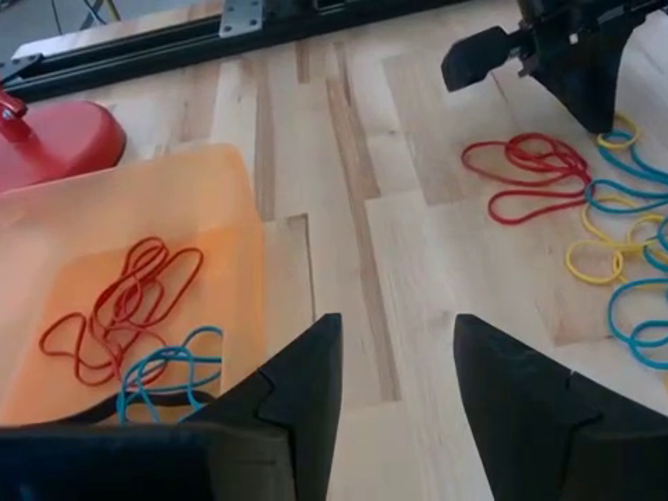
Prompt: For this image, determine the depth of the point at <628, 295>. Use cm.
Response: 24.5 cm

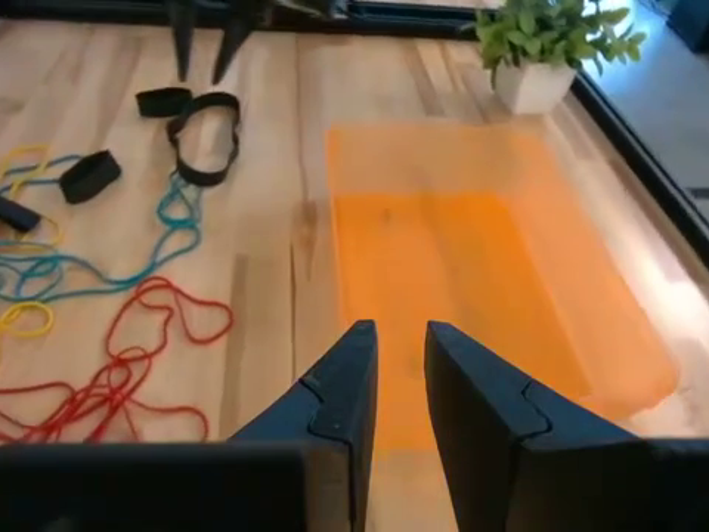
Prompt: For this image, determine the depth of the point at <625, 367>. Use cm.
Response: 30.6 cm

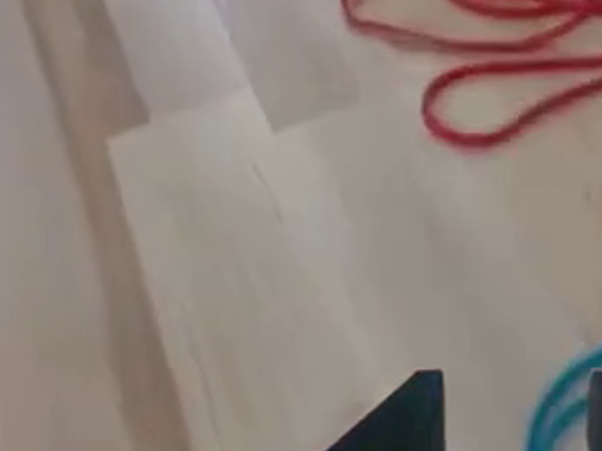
Prompt: For this image, determine the depth of the point at <307, 181>. Use cm.
Response: 19.7 cm

